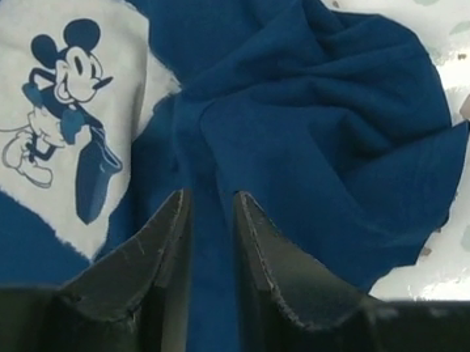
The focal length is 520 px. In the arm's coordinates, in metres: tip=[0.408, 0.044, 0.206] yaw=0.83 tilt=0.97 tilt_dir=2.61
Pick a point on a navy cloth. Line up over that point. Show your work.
Navy cloth: pixel (310, 107)
Going straight down, the gripper lands at: (294, 189)
Gap right in the picture ≈ 0.009 m
Gap up in the picture ≈ 0.048 m
Picture right, in the arm's axes = (cos(yaw), sin(yaw)) = (cos(0.83), sin(0.83)) = (0.675, 0.738)
Picture up, in the arm's axes = (-sin(yaw), cos(yaw)) = (-0.738, 0.675)
Move = gap right × picture right + gap up × picture up = 0.009 × (0.675, 0.738) + 0.048 × (-0.738, 0.675) = (-0.029, 0.039) m
Target = tip + move = (0.408, 0.044) + (-0.029, 0.039) = (0.379, 0.083) m
Length of the move = √((-0.029)² + 0.039²) = 0.049 m
Lined up to begin with (within 0.02 m)? 0.049 ≥ 0.02, so no
